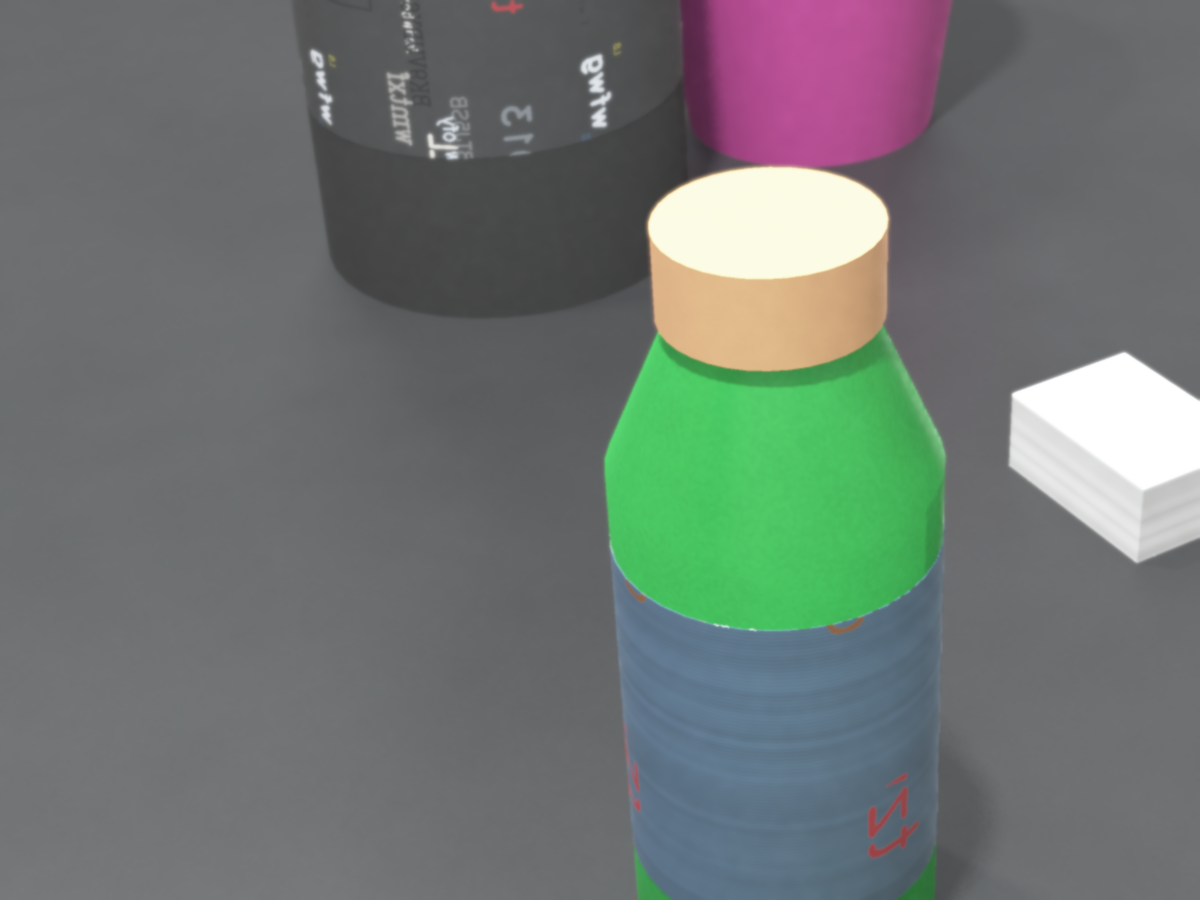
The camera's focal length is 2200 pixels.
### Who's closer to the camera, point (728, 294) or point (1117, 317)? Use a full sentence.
Point (728, 294) and point (1117, 317) differ in depth, and the closer of them is point (728, 294).

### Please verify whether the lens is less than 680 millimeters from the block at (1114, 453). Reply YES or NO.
YES

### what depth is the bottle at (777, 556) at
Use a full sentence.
The bottle at (777, 556) appears at a camera distance of 278 millimeters.

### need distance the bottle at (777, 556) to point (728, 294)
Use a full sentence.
Going straight from the bottle at (777, 556) to point (728, 294) covers 35 millimeters.

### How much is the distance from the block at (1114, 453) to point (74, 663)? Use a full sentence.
Point (74, 663) lies at a distance from the block at (1114, 453) of about 195 millimeters.

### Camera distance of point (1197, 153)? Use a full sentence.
Point (1197, 153) is at a depth of 544 millimeters.

